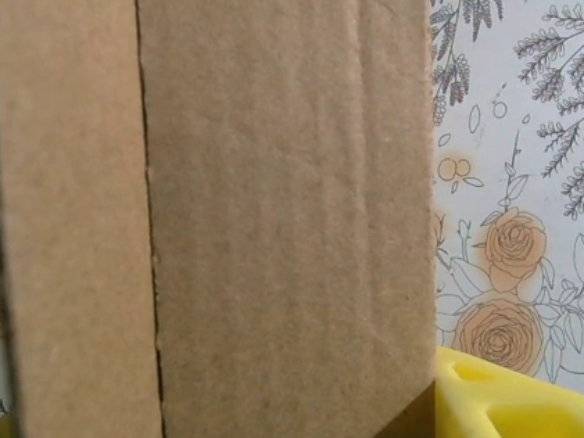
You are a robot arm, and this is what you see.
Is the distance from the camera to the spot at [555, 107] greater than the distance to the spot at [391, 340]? Yes
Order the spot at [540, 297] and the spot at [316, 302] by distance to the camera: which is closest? The spot at [316, 302]
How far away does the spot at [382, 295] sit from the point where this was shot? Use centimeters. Approximately 6.7 centimeters
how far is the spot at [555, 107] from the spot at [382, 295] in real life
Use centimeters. Approximately 18.5 centimeters
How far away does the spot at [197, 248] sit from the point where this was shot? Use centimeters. Approximately 6.1 centimeters
